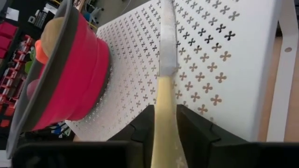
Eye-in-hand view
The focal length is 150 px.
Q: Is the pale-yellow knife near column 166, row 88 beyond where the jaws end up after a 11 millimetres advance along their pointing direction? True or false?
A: true
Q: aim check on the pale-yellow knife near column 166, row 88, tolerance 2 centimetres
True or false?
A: true
